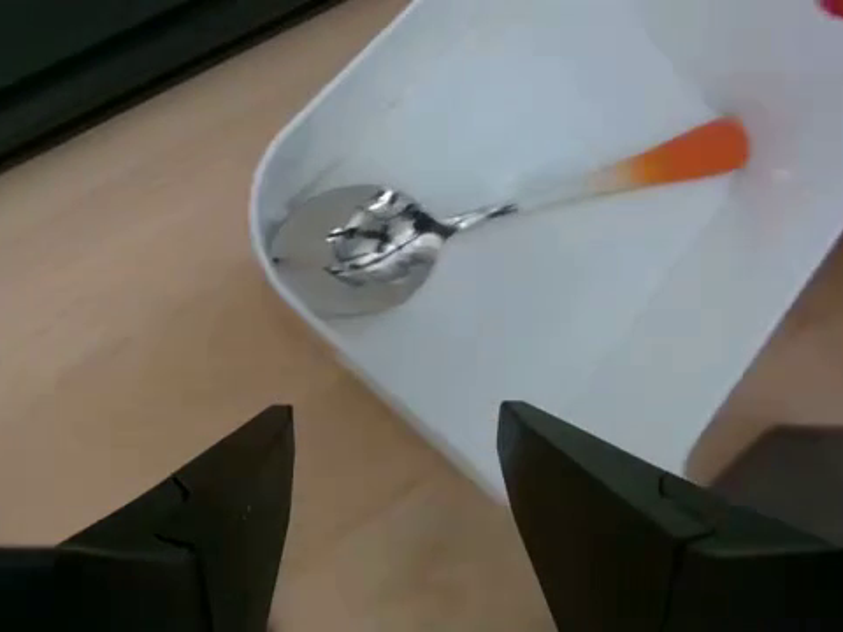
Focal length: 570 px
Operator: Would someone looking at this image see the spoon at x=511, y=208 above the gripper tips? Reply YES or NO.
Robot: YES
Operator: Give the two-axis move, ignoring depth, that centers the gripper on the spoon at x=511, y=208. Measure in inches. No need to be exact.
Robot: right 2 / up 1
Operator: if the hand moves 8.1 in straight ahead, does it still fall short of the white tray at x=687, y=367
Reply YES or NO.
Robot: NO
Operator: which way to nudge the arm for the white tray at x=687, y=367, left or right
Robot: right
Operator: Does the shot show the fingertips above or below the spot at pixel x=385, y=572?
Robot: above
